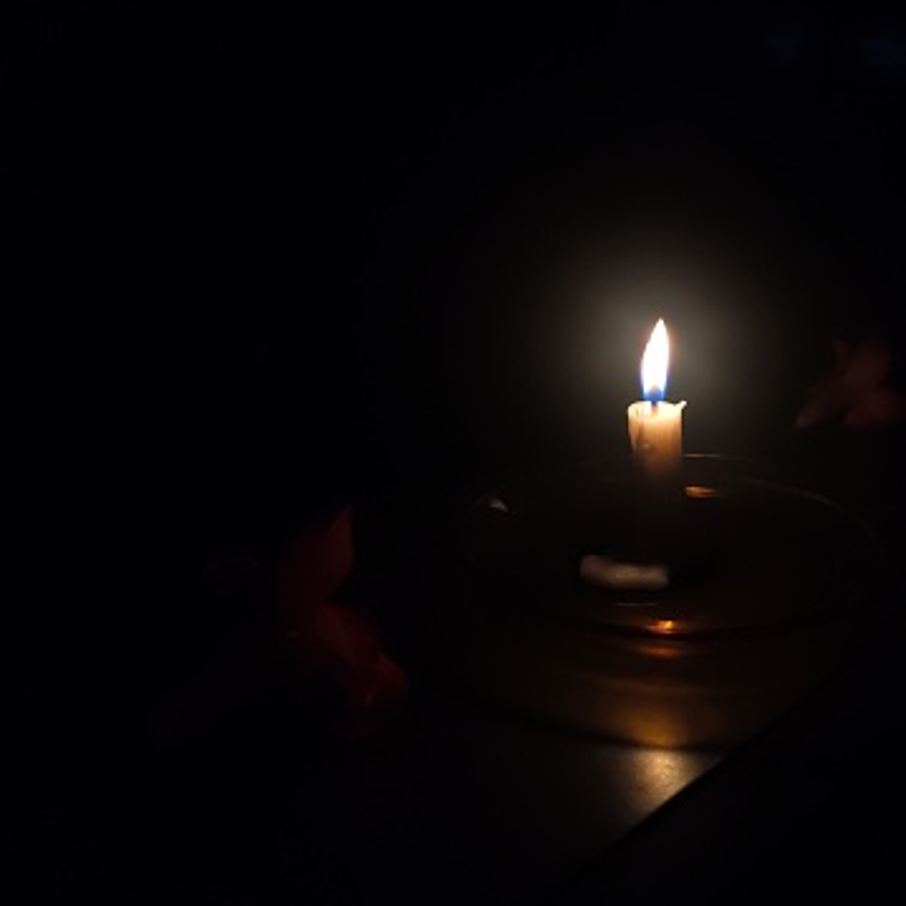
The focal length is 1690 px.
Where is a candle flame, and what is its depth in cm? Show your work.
Pixel: (654, 364)
Edge pixels: (652, 402), (659, 319)
Apparent size = √((659 - 652)² + (402 - 319)²) = 83 px
Real size ≈ 2.9 cm
Distance from the camera = focal length × real size / apparent size = 1690 × 2.9 / 83 = 59.0 cm
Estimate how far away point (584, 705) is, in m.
0.533
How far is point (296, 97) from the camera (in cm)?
68.0
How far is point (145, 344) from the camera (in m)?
0.642
